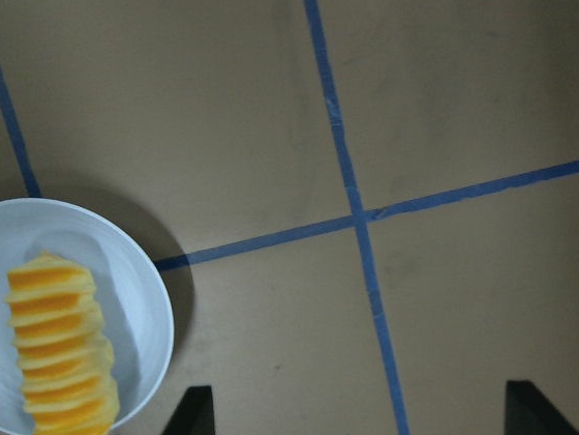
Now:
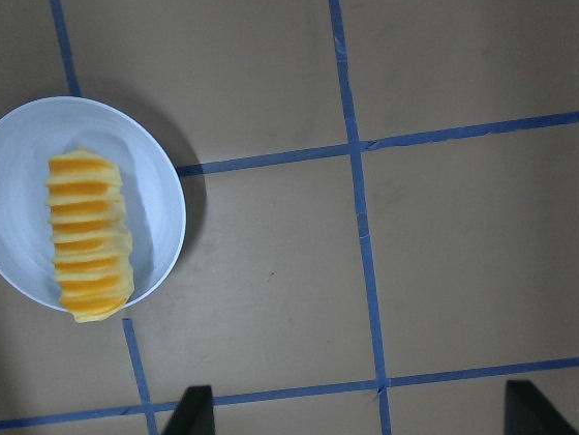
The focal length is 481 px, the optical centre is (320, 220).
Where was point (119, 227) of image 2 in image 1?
[96, 340]
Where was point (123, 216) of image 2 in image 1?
[100, 326]
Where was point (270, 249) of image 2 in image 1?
[273, 340]
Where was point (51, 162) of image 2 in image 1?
[10, 275]
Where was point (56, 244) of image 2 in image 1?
[23, 371]
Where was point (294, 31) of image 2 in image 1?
[278, 97]
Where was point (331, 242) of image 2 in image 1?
[342, 326]
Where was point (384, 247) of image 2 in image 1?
[402, 324]
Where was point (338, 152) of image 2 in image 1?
[341, 225]
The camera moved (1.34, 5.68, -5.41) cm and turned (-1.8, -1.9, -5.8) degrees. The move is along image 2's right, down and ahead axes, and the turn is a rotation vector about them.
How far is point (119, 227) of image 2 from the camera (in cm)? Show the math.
In image 1: (96, 340)
Lens distortion: small
With the camera's turn undone = (96, 340) rotated by (1.8, 1.9, 5.8) degrees = (107, 301)
Disparity in y = 301 - 227 = 74 px
Pixels from centre = 301 - 220 = 81 px
Depth = (focal length · move down - pixels from centre · move ahead) / disparity = (481 · 5.68 - 81 · (-5.41)) / 74 = (2732.08 - (-438.21)) / 74 = 3170.29 / 74 = 42.8 cm
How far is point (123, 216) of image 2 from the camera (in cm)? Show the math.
In image 1: (100, 326)
Lens distortion: small
With the camera's turn undone = (100, 326) rotated by (1.8, 1.9, 5.8) degrees = (112, 287)
Disparity in y = 287 - 216 = 71 px
Pixels from centre = 287 - 220 = 67 px
Depth = (focal length · move down - pixels from centre · move ahead) / disparity = (481 · 5.68 - 67 · (-5.41)) / 71 = (2732.08 - (-362.47)) / 71 = 3094.55 / 71 = 43.6 cm
